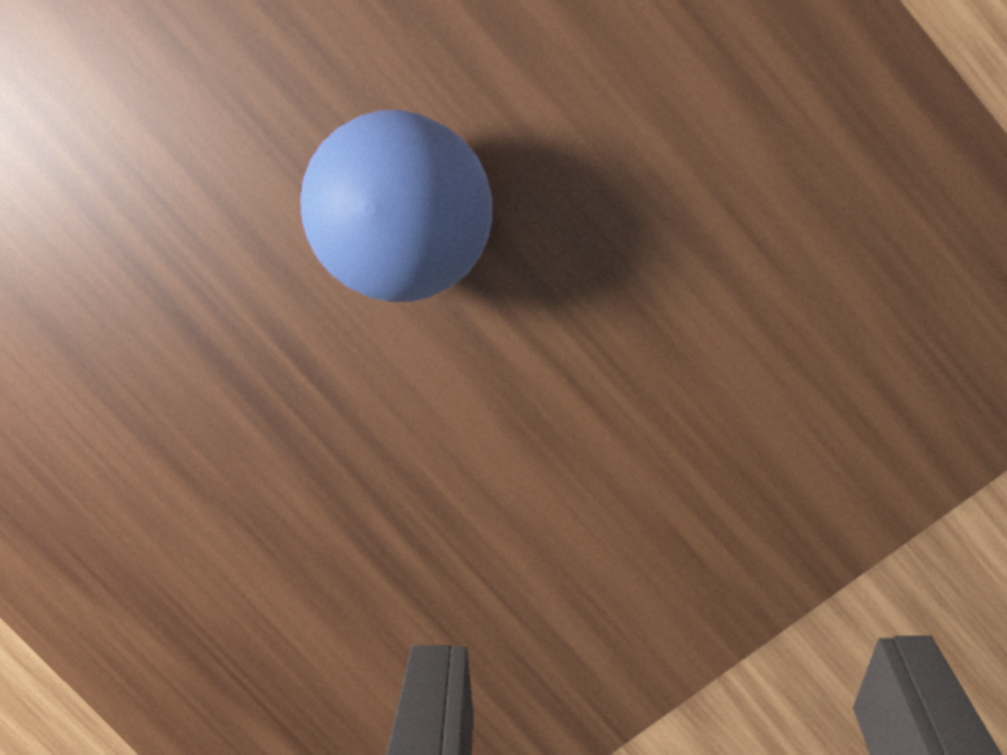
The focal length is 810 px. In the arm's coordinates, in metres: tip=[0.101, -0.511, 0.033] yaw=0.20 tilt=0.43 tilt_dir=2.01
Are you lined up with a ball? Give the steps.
Ball: at (397, 206)
Going straight down, the gripper lands at: (647, 471)
Gap right in the picture ≈ -0.052 m
Gap up in the picture ≈ 0.069 m
Picture right, in the arm's axes = (cos(yaw), sin(yaw)) = (cos(0.20), sin(0.20)) = (0.980, 0.199)
Picture up, in the arm's axes = (-sin(yaw), cos(yaw)) = (-0.199, 0.980)
Move = gap right × picture right + gap up × picture up = -0.052 × (0.980, 0.199) + 0.069 × (-0.199, 0.980) = (-0.065, 0.057) m
New position = tip + move = (0.101, -0.511) + (-0.065, 0.057) = (0.036, -0.454) m
Length of the move = √((-0.065)² + 0.057²) = 0.086 m
Lined up (within 0.02 m)? 0.086 ≥ 0.02, so no
